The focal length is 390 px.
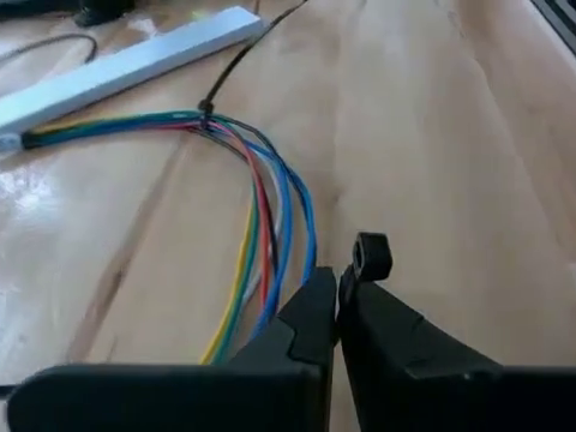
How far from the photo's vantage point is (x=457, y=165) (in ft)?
0.599

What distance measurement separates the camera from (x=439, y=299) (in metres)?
0.138

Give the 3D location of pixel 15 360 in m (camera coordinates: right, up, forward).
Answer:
(-0.107, -0.057, 0.152)

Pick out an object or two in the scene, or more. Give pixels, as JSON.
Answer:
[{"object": "cables", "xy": [269, 228]}, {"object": "black zip tie", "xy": [370, 255]}]

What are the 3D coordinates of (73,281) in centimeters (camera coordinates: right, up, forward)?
(-9.6, -2.9, 17.5)

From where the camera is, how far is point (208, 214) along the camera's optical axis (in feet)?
0.623

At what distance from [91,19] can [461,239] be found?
17.53 inches

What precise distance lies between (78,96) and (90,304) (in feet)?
0.601

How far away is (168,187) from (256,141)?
55mm

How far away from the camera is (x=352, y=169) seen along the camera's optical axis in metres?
0.194

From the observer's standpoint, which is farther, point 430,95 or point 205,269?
point 430,95

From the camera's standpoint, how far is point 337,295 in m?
0.089

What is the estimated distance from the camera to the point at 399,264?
0.497 ft

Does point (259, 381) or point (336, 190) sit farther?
point (336, 190)

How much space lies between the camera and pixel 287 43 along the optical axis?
307 mm

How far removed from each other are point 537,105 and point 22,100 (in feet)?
1.132

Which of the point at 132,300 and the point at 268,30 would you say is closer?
the point at 132,300

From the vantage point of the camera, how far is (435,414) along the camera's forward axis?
46 millimetres
